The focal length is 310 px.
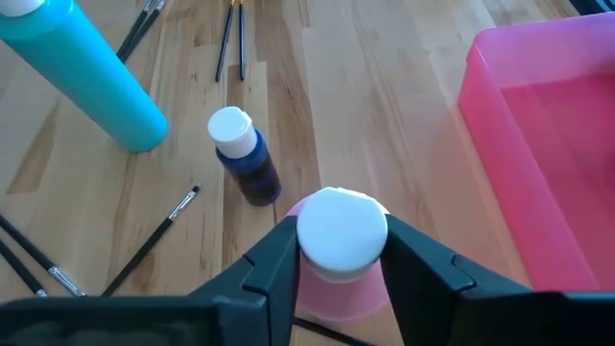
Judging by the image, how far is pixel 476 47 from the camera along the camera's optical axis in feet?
0.831

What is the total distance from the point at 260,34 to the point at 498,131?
0.927 ft

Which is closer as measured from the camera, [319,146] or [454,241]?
[454,241]

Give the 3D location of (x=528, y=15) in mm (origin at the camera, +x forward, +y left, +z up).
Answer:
(357, -248, 183)

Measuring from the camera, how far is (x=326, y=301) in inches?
4.27

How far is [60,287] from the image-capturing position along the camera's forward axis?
25.1 centimetres

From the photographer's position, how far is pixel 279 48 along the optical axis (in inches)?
14.24

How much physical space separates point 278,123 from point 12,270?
0.858 feet

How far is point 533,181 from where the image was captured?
8.08 inches

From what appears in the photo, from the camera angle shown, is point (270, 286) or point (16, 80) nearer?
point (270, 286)

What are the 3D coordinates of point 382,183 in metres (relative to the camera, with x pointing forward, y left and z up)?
(0.275, -0.061, -0.008)

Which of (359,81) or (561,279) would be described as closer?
(561,279)

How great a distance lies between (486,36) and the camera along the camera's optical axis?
25.7cm

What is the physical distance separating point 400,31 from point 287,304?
1.189 ft

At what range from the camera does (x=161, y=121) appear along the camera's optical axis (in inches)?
12.20

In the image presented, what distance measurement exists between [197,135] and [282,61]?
0.126 metres

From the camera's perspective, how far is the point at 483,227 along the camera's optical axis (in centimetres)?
25.1

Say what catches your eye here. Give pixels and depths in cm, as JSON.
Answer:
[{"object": "tiny dark blue bottle", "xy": [244, 158], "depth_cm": 20.5}]
